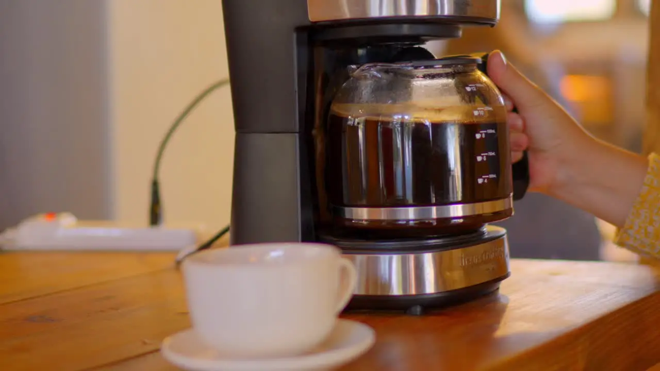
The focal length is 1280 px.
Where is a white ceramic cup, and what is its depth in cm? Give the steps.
Pixel: (266, 297)
Edges: (187, 303), (353, 288)
Size in pixels = √((353 - 187)² + (303 - 288)²) = 167 px
Actual size ≈ 10.9 cm
Distance from the camera = focal length × actual size / size in pixels = 1280 × 10.9 / 167 = 83.5 cm
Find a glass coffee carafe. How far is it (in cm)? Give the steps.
Pixel: (417, 150)
Edges: (327, 160), (507, 139)
Size in pixels = √((507 - 327)² + (160 - 139)²) = 181 px
Actual size ≈ 14.9 cm
Distance from the camera = focal length × actual size / size in pixels = 1280 × 14.9 / 181 = 105.4 cm
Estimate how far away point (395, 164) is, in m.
1.029
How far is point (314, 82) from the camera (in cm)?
108.3
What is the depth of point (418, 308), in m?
1.035
